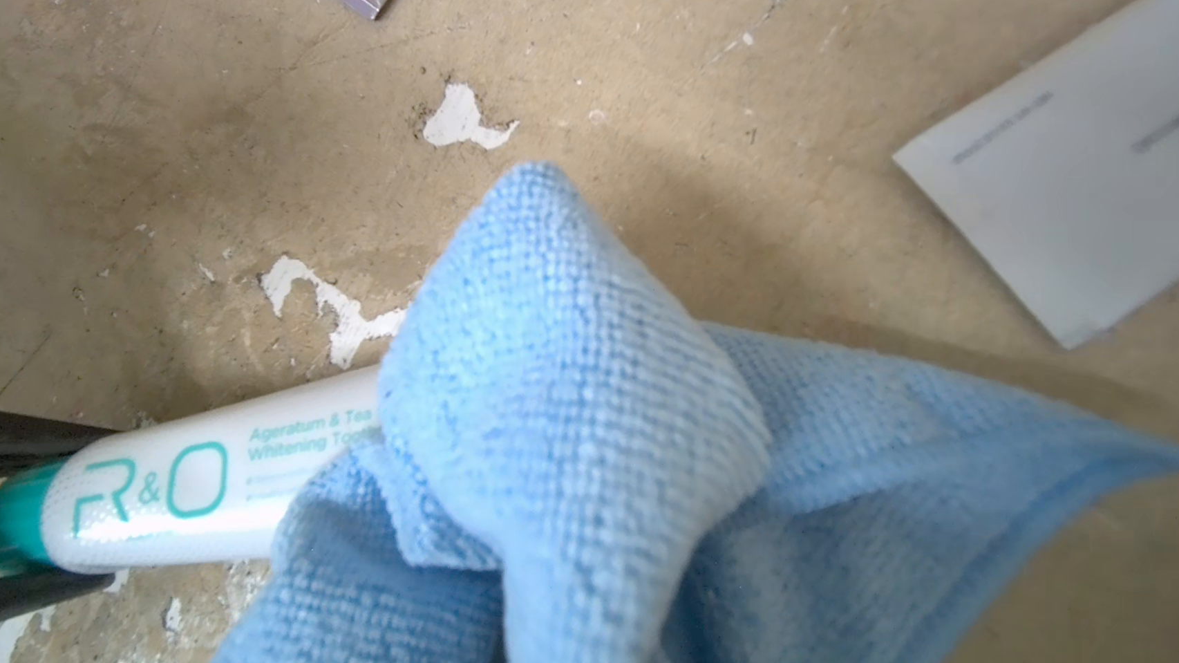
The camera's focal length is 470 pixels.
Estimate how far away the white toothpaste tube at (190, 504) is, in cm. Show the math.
Real size ≈ 3.3 cm
Endpoints: (169, 422), (206, 562)
Size in the image = √((206 - 169)² + (562 - 422)²) = 145 px
Depth = focal length × real size / size in the image = 470 × 3.3 / 145 = 10.7 cm
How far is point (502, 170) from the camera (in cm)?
13.7
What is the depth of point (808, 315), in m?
0.107
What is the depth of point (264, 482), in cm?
10.5
